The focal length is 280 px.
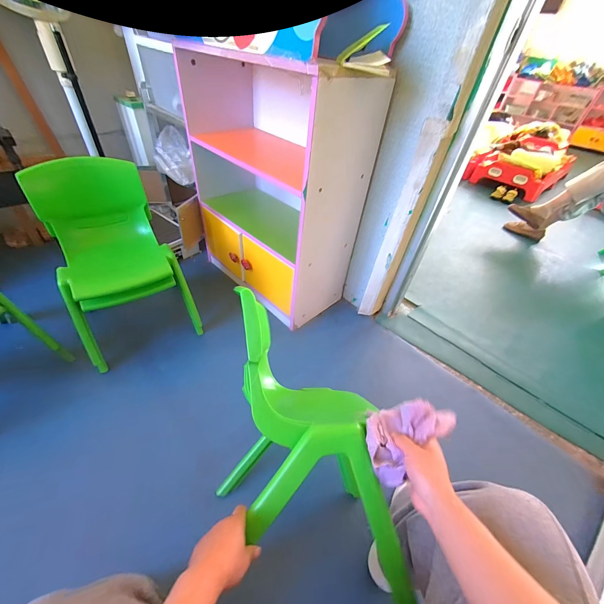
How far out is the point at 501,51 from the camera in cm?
60.1

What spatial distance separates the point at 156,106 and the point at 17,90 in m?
0.462

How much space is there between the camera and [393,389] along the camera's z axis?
1.024 meters

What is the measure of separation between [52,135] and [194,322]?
1033 mm

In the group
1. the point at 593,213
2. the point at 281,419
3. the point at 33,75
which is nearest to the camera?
the point at 281,419

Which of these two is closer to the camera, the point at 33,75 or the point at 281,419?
the point at 281,419

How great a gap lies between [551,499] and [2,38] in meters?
2.139

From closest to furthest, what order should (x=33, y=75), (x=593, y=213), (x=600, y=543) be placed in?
(x=600, y=543) → (x=33, y=75) → (x=593, y=213)

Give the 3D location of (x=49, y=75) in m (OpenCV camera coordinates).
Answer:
(-0.923, -0.827, 1.007)

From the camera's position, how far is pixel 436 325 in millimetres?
1216

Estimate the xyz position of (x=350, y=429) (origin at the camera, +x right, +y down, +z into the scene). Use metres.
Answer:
(0.076, 0.201, 0.435)

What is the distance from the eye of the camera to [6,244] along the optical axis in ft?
4.037

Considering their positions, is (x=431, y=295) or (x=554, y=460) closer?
(x=554, y=460)

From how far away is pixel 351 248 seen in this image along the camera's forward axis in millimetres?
1044

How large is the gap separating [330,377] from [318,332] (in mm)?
189

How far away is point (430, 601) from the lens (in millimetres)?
340

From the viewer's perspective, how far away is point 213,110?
0.949 meters

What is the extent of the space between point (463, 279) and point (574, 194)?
75.0 centimetres

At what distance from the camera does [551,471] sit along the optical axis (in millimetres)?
769

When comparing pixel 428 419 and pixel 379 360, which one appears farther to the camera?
pixel 379 360

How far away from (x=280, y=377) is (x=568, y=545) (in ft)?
2.867

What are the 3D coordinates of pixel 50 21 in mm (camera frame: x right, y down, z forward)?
(-785, -876, 861)

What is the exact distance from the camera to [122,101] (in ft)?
3.692
